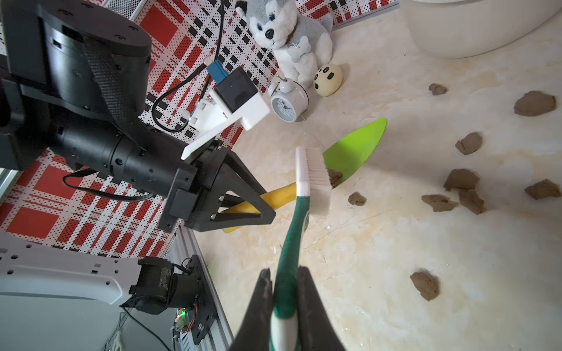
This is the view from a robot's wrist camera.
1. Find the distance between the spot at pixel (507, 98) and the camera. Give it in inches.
About 9in
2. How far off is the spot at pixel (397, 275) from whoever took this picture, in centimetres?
About 23cm
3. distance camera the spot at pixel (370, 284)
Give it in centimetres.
About 25cm
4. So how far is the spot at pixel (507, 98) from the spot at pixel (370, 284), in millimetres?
About 266mm
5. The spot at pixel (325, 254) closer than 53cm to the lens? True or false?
True
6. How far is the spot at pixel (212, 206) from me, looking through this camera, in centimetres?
About 19cm
